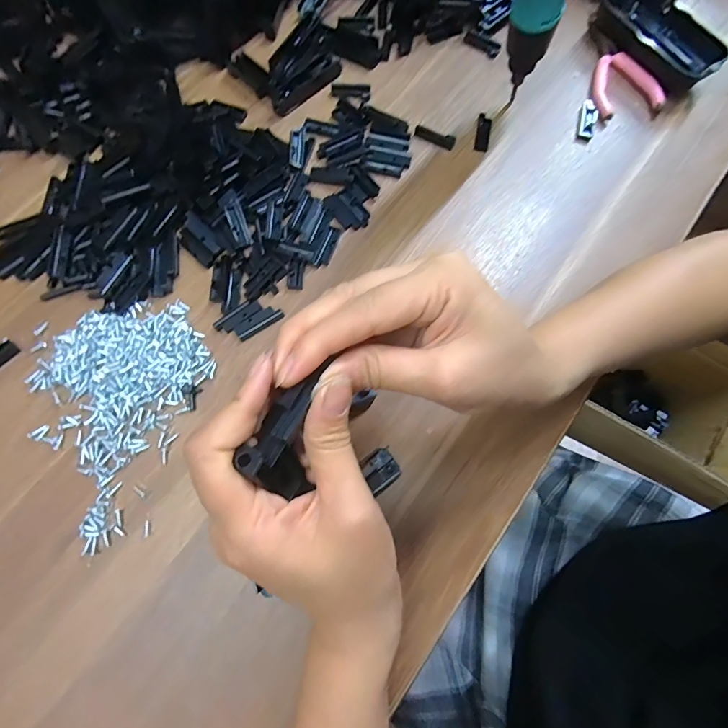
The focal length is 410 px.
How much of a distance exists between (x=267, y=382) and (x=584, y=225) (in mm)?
289

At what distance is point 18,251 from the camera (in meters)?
0.30

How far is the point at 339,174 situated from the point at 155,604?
32.0 cm

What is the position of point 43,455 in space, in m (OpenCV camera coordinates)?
(-0.207, 0.059, 0.265)

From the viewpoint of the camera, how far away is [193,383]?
0.919ft

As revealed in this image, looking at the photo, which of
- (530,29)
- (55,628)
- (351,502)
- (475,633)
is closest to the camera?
(351,502)

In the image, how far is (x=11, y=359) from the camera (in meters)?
0.28

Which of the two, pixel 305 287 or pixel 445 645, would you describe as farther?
pixel 445 645

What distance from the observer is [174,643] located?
237 millimetres

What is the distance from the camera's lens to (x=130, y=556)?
0.25m

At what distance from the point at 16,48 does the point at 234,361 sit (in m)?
0.36

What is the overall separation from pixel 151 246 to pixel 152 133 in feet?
0.30

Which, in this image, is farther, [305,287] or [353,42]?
[353,42]

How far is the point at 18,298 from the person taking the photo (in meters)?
0.30

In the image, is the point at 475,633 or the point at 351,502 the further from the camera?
the point at 475,633

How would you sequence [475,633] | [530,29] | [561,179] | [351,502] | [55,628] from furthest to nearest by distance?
1. [475,633]
2. [561,179]
3. [530,29]
4. [55,628]
5. [351,502]

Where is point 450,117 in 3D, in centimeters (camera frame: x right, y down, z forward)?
(7.4, -21.0, 34.9)

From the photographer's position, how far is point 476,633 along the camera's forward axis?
0.36 metres

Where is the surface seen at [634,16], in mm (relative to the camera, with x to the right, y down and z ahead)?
(241, -309, 365)

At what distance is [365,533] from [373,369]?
62 mm

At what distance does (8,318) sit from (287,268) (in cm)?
20.1

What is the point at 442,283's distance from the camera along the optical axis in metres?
0.16

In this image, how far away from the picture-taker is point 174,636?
23.8 cm
